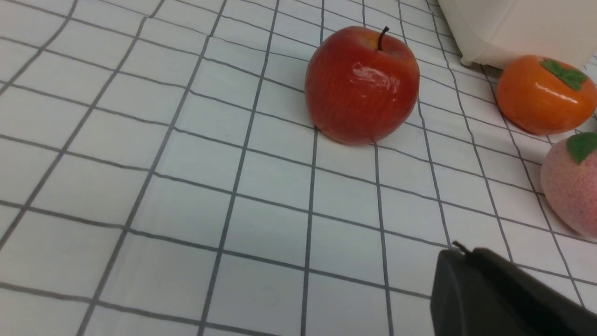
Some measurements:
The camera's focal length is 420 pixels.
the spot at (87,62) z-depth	0.276 metres
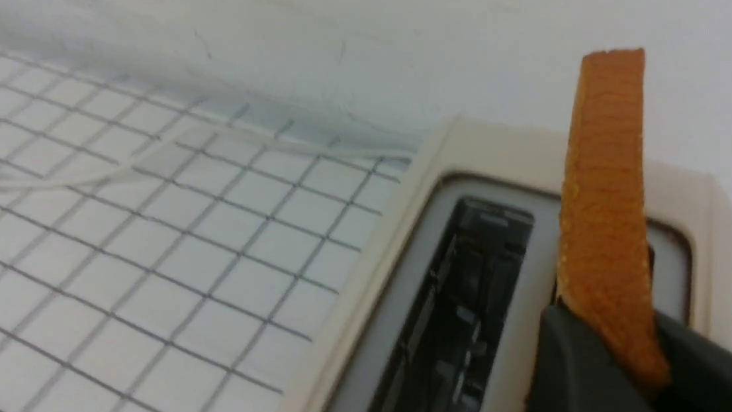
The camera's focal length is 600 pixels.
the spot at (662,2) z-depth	0.336 metres
